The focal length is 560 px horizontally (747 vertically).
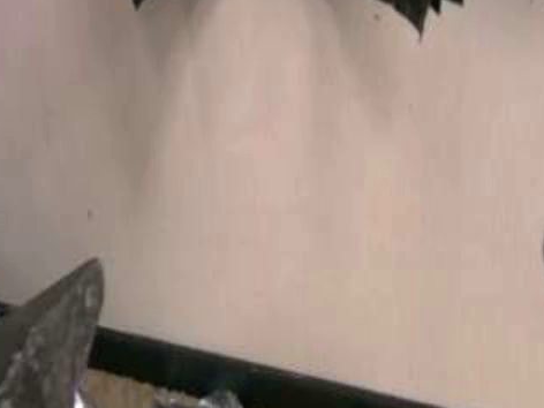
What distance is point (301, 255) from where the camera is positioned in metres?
0.56

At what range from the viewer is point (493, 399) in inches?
22.83

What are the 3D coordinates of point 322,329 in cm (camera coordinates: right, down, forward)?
(5.2, 9.9, 59.1)

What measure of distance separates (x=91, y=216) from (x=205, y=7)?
226 mm

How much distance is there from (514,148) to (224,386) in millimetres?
369

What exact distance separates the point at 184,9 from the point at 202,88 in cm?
5.4

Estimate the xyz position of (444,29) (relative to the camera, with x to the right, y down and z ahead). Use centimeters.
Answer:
(13.3, -10.2, 43.3)

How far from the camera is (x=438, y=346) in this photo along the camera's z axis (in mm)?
566

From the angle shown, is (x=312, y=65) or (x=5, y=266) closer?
(x=312, y=65)

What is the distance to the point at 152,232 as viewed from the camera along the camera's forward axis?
1.912 feet

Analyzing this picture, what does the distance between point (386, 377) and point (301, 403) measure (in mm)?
98

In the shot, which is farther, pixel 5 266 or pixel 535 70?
pixel 5 266

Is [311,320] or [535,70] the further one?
[311,320]

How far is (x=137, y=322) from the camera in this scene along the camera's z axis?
2.123 feet

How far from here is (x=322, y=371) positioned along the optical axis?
2.024ft

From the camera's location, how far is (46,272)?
2.105 ft

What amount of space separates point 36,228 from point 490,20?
1.586 ft

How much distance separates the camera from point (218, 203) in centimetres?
55.0

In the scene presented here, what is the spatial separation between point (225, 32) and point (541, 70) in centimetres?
25.3

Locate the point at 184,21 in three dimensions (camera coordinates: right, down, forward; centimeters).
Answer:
(-7.4, -11.6, 47.6)

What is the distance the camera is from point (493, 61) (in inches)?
17.07
